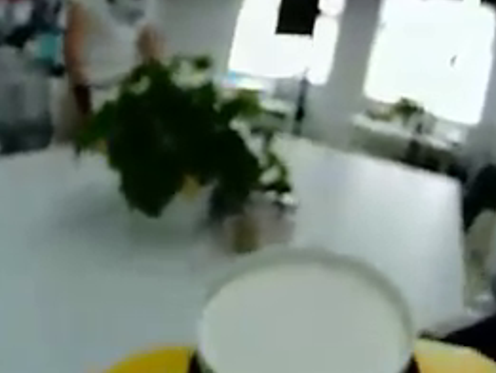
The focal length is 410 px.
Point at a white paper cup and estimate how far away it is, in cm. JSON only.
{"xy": [303, 326], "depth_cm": 9.0}
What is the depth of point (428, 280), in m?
0.769
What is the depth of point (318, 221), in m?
0.978
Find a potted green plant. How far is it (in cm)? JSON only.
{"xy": [171, 134], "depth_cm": 63.0}
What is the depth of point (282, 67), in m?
5.110
